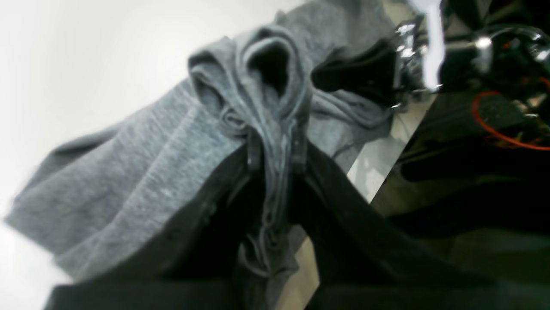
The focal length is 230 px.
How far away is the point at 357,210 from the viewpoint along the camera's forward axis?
6.6 cm

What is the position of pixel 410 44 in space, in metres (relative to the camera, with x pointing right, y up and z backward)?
(0.139, 0.120, -0.245)

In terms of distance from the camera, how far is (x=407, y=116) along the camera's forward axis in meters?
0.373

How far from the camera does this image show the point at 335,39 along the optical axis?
0.324 m

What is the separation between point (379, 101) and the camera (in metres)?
0.296

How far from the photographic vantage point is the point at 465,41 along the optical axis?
23.3 cm

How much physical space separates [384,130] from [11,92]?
0.385m

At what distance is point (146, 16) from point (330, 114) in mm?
216

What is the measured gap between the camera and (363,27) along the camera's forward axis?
0.356 m

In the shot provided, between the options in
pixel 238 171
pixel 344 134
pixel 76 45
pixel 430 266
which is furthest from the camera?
pixel 344 134

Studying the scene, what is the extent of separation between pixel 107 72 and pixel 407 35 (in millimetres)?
290

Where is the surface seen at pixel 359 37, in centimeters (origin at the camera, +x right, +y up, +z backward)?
(11.9, 17.8, -34.6)

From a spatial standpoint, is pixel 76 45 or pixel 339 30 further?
pixel 339 30

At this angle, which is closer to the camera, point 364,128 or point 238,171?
point 238,171

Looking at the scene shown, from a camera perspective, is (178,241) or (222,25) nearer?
(178,241)

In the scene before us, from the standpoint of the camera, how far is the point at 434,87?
0.243 m

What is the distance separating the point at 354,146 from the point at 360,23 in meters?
0.195

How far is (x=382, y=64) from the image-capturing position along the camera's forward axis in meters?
0.261

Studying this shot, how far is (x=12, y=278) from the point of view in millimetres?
145

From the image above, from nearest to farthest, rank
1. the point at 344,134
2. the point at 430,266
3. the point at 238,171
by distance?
the point at 430,266
the point at 238,171
the point at 344,134

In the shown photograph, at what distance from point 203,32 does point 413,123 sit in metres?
0.335

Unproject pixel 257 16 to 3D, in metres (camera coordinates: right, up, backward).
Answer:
(-0.026, 0.167, -0.275)

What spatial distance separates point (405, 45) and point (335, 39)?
105 mm
